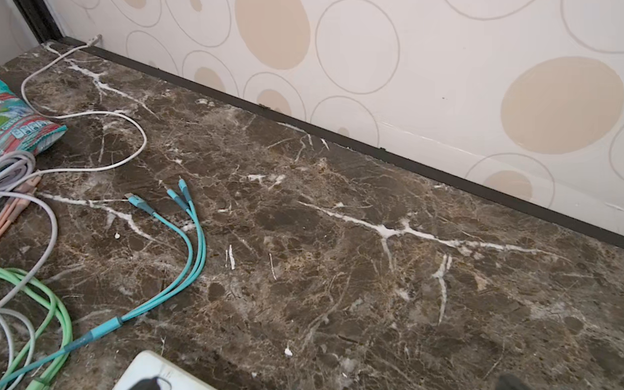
### checking depth order, the spot at (551, 339) or the spot at (482, 188) nearer the camera?
The spot at (551, 339).

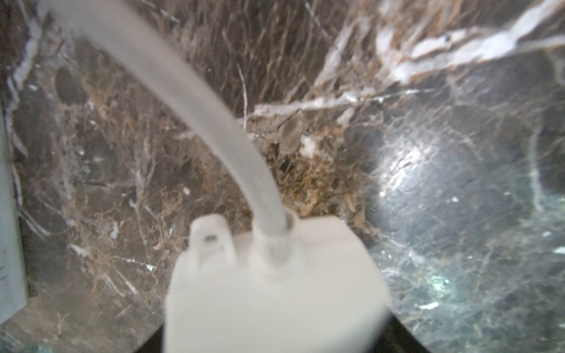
### checking depth order, the spot at (506, 106) or the spot at (83, 137) nearer the camera?
The spot at (506, 106).

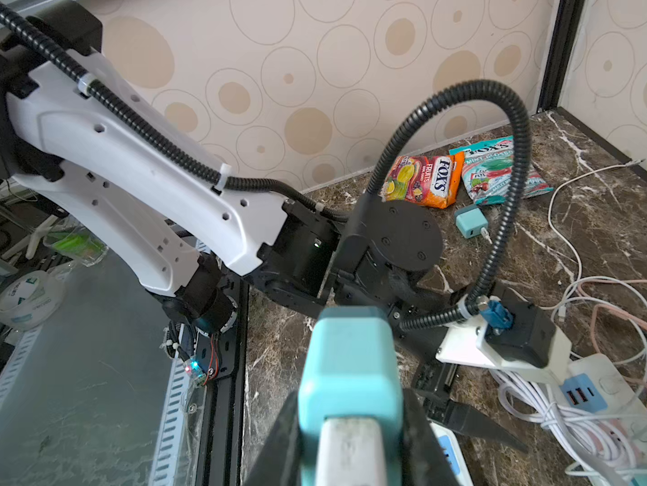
### checking depth order, the spot at (173, 394) or the spot at (591, 485) nearer the camera?
The spot at (591, 485).

